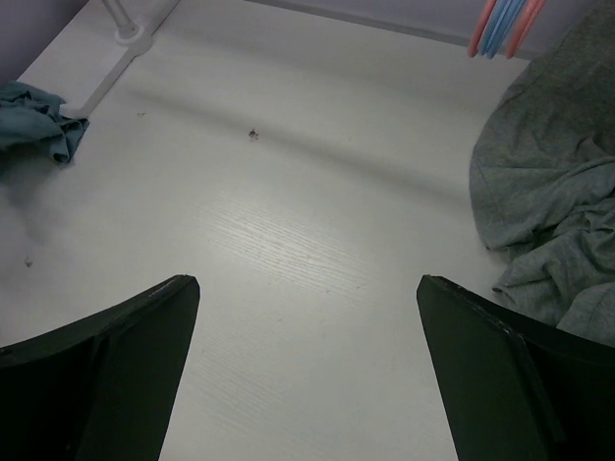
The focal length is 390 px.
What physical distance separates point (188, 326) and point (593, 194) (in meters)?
0.443

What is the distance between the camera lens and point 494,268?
43.6cm

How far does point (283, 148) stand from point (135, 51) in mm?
346

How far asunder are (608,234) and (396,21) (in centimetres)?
45.9

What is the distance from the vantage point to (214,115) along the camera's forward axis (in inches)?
23.14

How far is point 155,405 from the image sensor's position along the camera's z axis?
111 mm

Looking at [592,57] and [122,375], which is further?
[592,57]

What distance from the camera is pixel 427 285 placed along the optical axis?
0.139 metres

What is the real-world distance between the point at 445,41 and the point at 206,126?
0.388 metres

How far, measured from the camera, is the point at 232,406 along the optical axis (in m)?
0.414

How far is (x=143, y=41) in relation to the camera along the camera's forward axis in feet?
2.158

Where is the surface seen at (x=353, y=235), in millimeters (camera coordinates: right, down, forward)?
(56, 6, 477)

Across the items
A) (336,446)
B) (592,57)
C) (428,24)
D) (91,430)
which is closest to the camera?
(91,430)

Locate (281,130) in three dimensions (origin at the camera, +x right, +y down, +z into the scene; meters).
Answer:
(-0.038, -0.145, 0.560)

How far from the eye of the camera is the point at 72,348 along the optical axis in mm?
76

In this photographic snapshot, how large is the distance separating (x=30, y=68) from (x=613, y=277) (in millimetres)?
917

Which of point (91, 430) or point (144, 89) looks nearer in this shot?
point (91, 430)

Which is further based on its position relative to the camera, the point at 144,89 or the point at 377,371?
the point at 144,89

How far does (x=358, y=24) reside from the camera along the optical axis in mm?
633

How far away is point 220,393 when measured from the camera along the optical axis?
420mm

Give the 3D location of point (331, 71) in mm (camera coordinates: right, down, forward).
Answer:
(37, -246, 595)

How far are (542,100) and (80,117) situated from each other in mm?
684

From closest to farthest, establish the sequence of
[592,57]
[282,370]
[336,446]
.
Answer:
[336,446], [282,370], [592,57]
